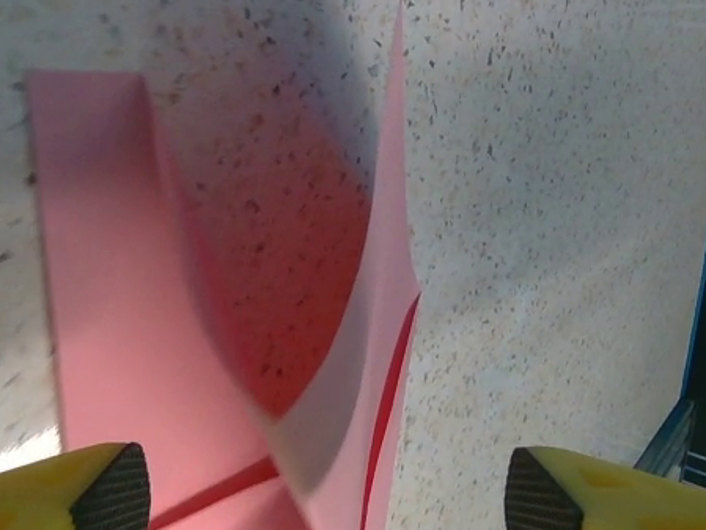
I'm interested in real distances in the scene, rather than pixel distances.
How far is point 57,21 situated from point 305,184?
69 mm

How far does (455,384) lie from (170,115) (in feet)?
0.522

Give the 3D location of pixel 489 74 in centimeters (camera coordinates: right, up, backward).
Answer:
(4.6, 6.5, -21.0)

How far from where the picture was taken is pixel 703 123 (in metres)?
0.450

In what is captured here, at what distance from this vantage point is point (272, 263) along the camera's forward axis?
15.0 centimetres

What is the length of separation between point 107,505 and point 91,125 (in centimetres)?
6.6

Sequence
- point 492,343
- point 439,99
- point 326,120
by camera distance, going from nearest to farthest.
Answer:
point 326,120
point 439,99
point 492,343

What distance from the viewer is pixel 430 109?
18.8cm

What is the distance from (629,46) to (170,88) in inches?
10.45

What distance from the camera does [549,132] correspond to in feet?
0.840

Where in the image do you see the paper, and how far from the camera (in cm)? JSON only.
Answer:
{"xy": [147, 348], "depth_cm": 12.7}

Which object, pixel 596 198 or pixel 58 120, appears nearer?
pixel 58 120

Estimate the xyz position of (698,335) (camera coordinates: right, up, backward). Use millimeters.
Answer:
(350, -71, -640)

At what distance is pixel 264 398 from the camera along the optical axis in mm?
159

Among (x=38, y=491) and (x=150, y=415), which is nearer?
(x=38, y=491)

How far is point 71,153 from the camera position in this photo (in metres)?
0.106

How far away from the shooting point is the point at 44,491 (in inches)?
2.82

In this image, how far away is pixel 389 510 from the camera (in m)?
0.220
